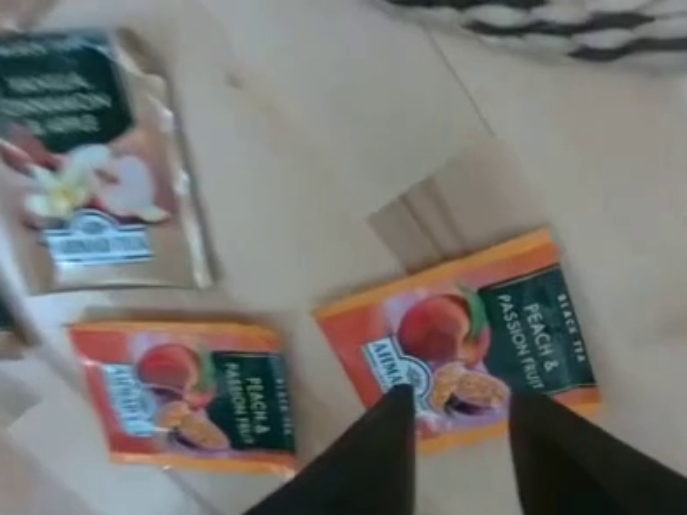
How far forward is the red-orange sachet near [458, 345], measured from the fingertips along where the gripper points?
about 2.7 in
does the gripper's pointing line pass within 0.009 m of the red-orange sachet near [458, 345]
nope
